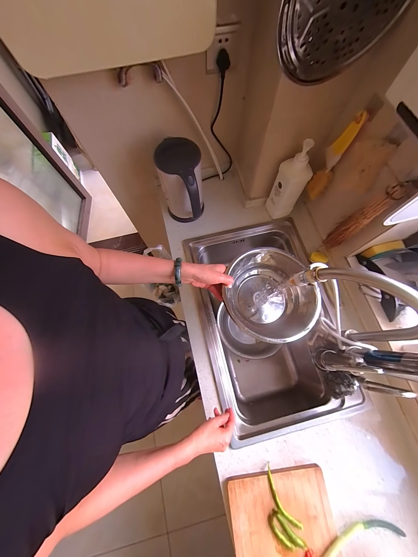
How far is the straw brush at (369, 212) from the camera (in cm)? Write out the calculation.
Edge pixels: (324, 246), (404, 187)
True size across the line of sight: about 27.3 cm
Size in pixels = sqrt((404 - 324)^2 + (246 - 187)^2) = 99 px
Focal length: about 200 px
Distance = focal length * true size / size in pixels = 200 * 27.3 / 99 = 55.2 cm
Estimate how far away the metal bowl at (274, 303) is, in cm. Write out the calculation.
Edge pixels: (222, 294), (320, 294)
True size across the line of sight: about 25.3 cm
Size in pixels = 320 - 222 = 98 px
Distance = focal length * true size / size in pixels = 200 * 25.3 / 98 = 51.6 cm
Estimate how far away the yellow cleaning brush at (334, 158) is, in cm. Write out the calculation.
Edge pixels: (364, 110), (311, 200)
True size across the line of sight: about 30.7 cm
Size in pixels = sqrt((364 - 311)^2 + (200 - 110)^2) = 104 px
Distance = focal length * true size / size in pixels = 200 * 30.7 / 104 = 59.0 cm
